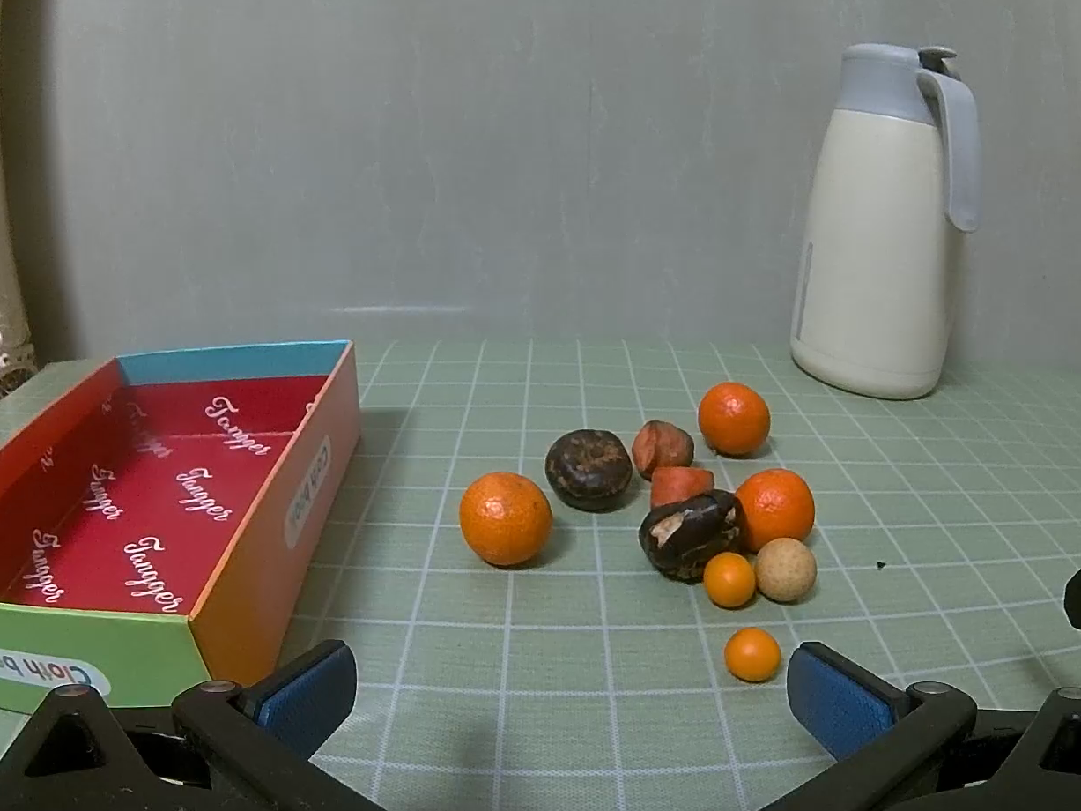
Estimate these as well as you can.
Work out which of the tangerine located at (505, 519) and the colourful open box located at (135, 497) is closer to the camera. the tangerine
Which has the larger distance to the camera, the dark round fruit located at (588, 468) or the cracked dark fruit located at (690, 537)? the dark round fruit
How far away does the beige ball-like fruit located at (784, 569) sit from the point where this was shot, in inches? 9.7 inches
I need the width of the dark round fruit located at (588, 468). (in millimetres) 42 millimetres
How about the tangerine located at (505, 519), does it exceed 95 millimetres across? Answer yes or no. no
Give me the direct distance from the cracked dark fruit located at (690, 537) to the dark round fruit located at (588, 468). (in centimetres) 7.4 centimetres
